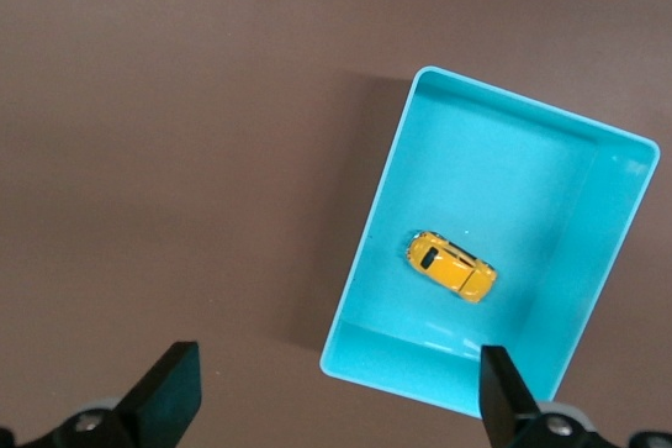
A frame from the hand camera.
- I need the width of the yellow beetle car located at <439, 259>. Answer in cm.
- 4.6 centimeters
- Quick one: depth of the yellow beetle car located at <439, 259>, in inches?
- 20.9 inches
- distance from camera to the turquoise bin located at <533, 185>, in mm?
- 546 millimeters
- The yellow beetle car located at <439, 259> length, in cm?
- 10.3 centimeters
